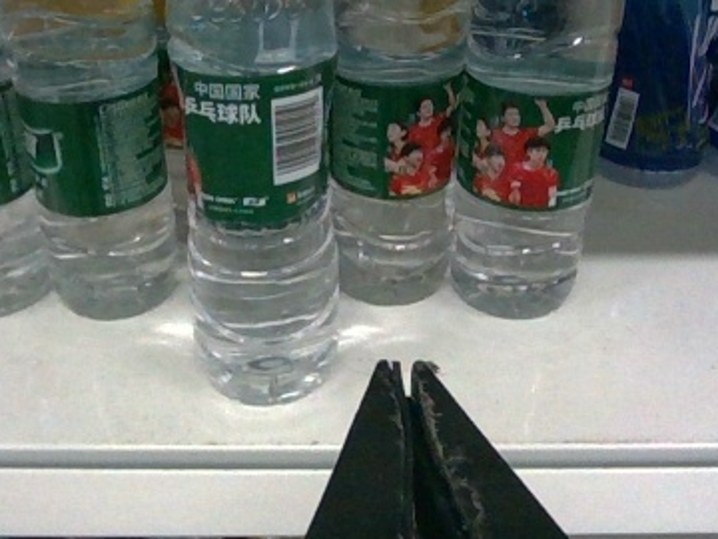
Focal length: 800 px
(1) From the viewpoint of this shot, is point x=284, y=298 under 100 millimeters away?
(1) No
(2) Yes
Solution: (1)
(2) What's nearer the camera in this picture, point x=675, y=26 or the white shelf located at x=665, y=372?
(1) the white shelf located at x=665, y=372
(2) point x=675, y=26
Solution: (1)
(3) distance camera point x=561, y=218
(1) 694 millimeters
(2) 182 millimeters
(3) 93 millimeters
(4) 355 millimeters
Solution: (4)
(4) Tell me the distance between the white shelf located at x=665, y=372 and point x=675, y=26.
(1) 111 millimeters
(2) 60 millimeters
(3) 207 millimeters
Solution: (3)
